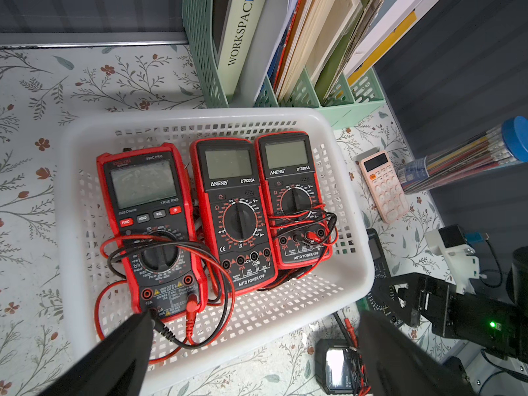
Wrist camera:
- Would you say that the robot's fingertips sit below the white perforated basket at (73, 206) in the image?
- Yes.
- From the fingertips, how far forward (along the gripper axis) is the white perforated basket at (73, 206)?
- Along the gripper's pointing direction, the white perforated basket at (73, 206) lies ahead of the fingertips by 128 millimeters.
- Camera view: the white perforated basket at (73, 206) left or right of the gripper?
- Relative to the end effector, the white perforated basket at (73, 206) falls on the left.
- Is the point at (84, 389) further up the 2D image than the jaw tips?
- No.
